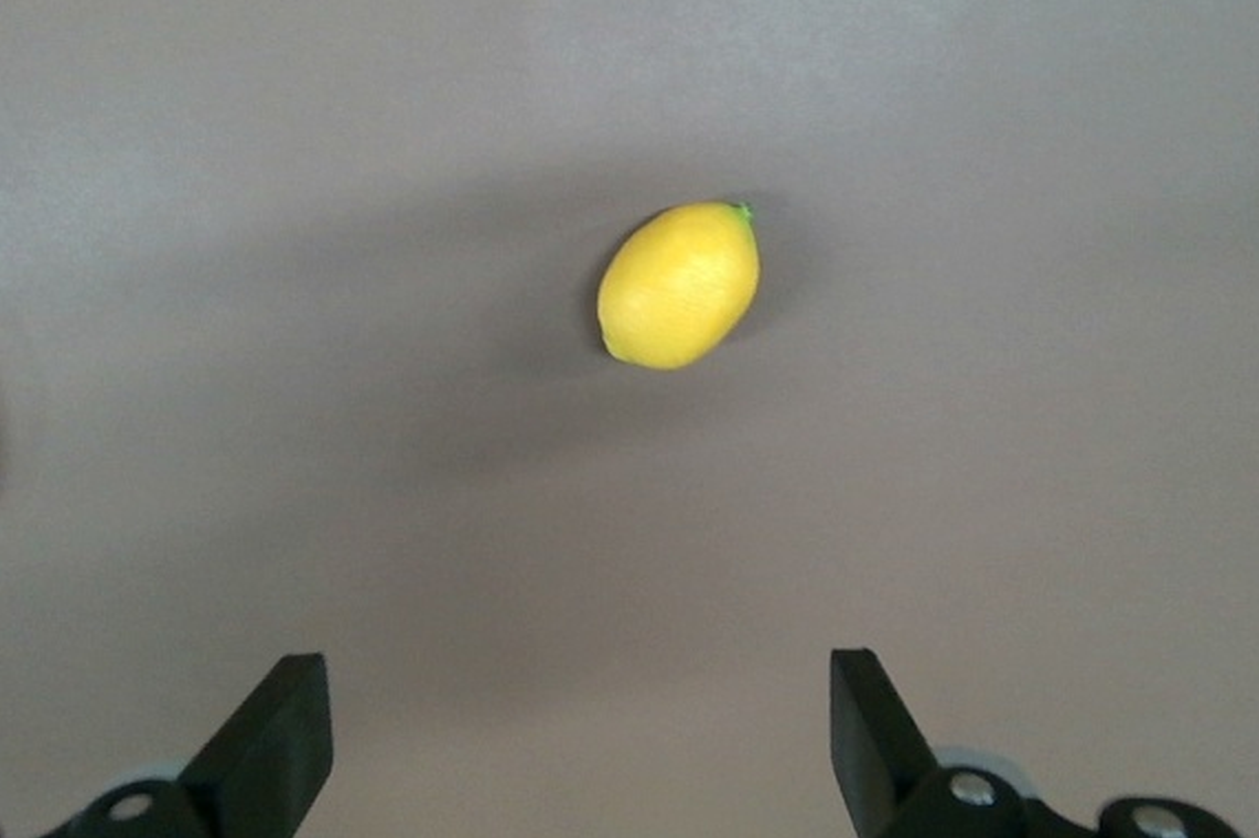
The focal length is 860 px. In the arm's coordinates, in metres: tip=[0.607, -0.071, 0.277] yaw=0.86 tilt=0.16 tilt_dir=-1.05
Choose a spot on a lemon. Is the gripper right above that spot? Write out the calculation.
Lemon: at (680, 283)
Going straight down, the gripper lands at: (635, 351)
Error right in the image ≈ 0.020 m
Error up in the image ≈ 0.032 m
Image right, in the arm's axes = (cos(yaw), sin(yaw)) = (cos(0.86), sin(0.86)) = (0.652, 0.758)
Image up, in the arm's axes = (-sin(yaw), cos(yaw)) = (-0.758, 0.652)
Move = error right × image right + error up × image up = 0.020 × (0.652, 0.758) + 0.032 × (-0.758, 0.652) = (-0.011, 0.036) m
Goal = tip + move = (0.607, -0.071) + (-0.011, 0.036) = (0.596, -0.035) m
Length of the move = √((-0.011)² + 0.036²) = 0.038 m
Lined up (within 0.02 m)? 0.038 ≥ 0.02, so no
